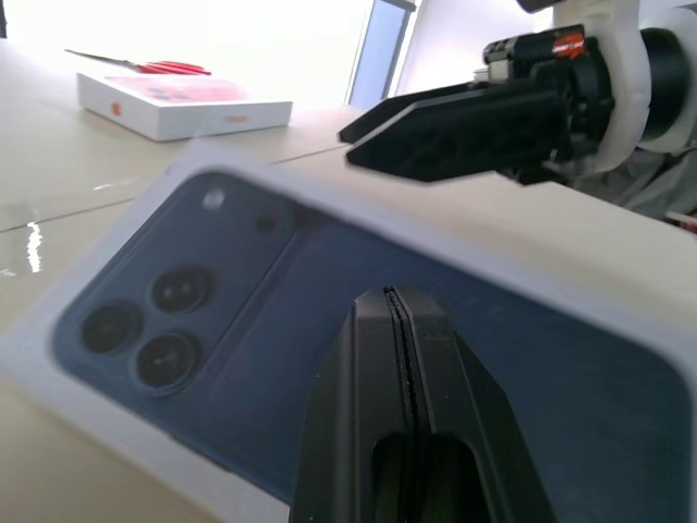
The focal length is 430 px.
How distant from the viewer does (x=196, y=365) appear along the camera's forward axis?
11.2cm

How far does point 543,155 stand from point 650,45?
0.056 m

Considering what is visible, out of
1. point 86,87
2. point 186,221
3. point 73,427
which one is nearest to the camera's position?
point 73,427

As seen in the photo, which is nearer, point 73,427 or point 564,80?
point 73,427

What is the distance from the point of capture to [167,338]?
0.118 m

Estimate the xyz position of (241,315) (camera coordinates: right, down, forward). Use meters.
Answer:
(-0.030, 0.014, 0.118)

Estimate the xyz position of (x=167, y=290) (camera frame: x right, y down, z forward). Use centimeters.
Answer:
(-5.3, 0.8, 12.5)

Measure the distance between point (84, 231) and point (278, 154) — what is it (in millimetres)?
214

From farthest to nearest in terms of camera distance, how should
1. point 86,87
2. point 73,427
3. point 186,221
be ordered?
point 86,87
point 186,221
point 73,427

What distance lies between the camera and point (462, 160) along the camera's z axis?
15.5 cm

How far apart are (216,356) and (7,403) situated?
55 millimetres

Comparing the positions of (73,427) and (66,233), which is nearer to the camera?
(73,427)

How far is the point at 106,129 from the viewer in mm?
313

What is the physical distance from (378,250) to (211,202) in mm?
59

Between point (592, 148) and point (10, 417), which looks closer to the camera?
point (10, 417)

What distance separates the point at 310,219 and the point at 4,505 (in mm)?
105

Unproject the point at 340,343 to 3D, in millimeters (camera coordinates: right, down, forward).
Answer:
(-2, 14, 74)

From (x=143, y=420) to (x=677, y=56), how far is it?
214 mm

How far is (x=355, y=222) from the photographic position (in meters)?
0.138

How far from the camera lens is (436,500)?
60mm

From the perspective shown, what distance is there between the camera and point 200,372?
11.1 cm

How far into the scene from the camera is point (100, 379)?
0.112 metres

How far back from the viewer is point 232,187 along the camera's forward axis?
0.147m
